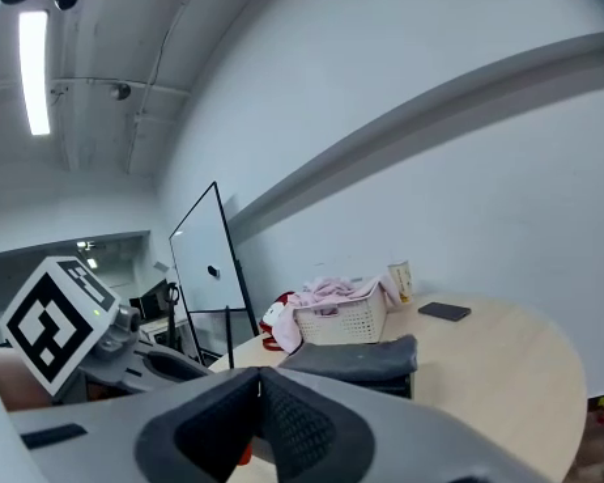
Is pixel <405, 287> less than 100 cm out from the lens? Write 1 for yes and 0 for no. 1
Is pixel <229, 291> less than 200 cm out from the lens? Write 1 for yes and 0 for no. 1
Is pixel <263, 101> less than 210 cm out from the lens? Write 1 for yes and 0 for no. 1
Is pixel <343, 105> less than 40 cm out from the lens? Write 1 for yes and 0 for no. 0
Is pixel <332, 337> less than 100 cm out from the lens? Write 1 for yes and 0 for no. 1
Is pixel <286, 220> less than 200 cm out from the lens? Write 1 for yes and 0 for no. 1
Say the depth of pixel <151, 248>. Measure in centimeters. 246.6 cm
Pixel <263, 101> from pixel <343, 105>, distance (centimeters)? 55.3 cm
